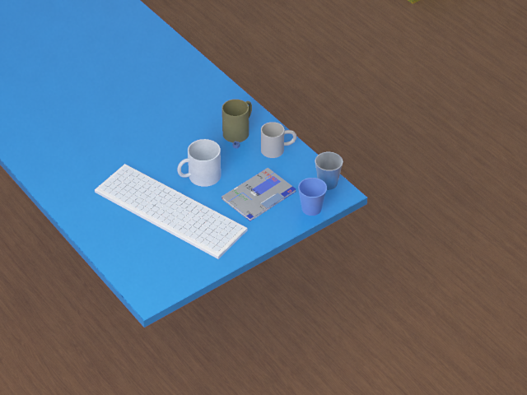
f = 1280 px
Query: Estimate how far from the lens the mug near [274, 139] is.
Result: roughly 11.9 feet
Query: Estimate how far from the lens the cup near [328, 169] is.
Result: roughly 11.9 feet
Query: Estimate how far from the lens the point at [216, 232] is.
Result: roughly 11.3 feet
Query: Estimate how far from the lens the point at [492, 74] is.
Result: roughly 17.3 feet
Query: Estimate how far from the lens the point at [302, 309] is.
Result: roughly 14.4 feet
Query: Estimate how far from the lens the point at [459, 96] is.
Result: roughly 17.0 feet
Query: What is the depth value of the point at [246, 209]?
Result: roughly 11.6 feet
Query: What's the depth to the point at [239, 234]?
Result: roughly 11.3 feet
